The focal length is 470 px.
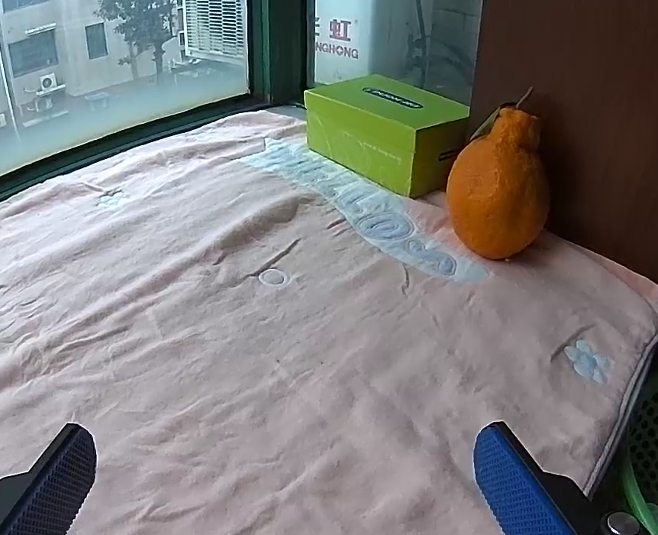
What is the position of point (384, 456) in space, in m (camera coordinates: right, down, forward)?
(0.037, 0.118, 0.278)

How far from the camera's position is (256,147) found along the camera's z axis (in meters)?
0.677

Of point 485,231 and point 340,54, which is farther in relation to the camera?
point 340,54

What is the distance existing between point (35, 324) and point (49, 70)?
1.431 feet

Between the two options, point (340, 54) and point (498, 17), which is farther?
point (340, 54)

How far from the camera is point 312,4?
0.806 meters

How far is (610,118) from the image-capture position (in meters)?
0.395

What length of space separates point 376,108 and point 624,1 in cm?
32.7

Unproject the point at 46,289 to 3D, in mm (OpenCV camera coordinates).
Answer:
(-273, 18, 399)

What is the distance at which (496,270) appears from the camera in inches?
17.52

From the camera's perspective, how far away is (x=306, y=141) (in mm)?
695

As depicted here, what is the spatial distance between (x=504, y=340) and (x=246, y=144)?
48.6cm

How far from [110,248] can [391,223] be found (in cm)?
30.3

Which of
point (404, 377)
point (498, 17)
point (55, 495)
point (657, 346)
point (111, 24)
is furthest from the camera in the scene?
point (111, 24)

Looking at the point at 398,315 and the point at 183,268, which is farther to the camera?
the point at 183,268

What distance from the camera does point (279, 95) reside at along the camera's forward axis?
865 millimetres

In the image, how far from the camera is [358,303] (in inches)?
15.75

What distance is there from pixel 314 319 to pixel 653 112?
0.382m

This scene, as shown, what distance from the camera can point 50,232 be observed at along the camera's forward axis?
47.9cm

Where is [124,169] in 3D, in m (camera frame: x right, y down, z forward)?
(-0.288, -0.143, 0.614)

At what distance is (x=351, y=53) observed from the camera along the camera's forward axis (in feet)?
3.347

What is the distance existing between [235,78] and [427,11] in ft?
1.764

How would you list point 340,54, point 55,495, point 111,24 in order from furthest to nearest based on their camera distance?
point 340,54 → point 111,24 → point 55,495
